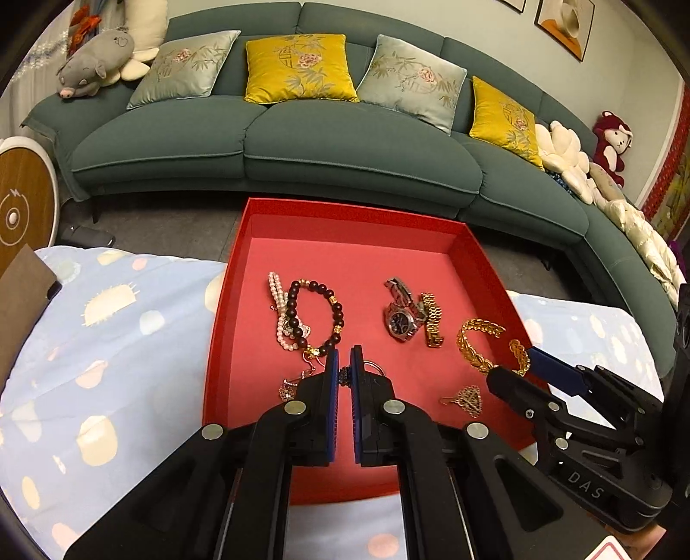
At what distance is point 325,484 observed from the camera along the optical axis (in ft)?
0.448

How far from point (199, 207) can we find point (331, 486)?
1.041 meters

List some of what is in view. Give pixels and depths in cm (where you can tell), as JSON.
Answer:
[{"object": "filigree earring", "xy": [467, 398], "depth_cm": 19.4}, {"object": "dark bead bracelet", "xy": [317, 312]}, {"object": "red tray", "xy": [359, 251], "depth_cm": 28.4}, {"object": "small silver hoop ring", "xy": [374, 366]}, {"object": "green sofa", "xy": [345, 142], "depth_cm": 62.4}, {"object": "gold leaf bangle", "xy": [479, 340]}]

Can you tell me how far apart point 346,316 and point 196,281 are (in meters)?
0.140

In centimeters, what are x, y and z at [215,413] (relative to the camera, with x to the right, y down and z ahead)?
(-7.4, 7.0, 12.7)

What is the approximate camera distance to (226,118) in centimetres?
58.9

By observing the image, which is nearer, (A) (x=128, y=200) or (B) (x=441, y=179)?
(B) (x=441, y=179)

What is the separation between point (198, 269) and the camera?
0.224 meters

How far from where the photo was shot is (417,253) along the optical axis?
0.995 feet

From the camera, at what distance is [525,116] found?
2.890 feet

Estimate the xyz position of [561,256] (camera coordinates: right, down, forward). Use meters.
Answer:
(1.213, -0.187, 1.145)

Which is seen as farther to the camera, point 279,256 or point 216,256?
point 216,256

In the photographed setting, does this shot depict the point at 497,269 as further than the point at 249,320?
Yes

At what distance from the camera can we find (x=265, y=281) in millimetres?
233

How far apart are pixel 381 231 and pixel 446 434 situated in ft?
0.781

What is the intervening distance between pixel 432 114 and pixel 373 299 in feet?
3.218

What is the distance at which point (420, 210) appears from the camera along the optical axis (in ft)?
2.667

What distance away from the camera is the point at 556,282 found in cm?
107.3
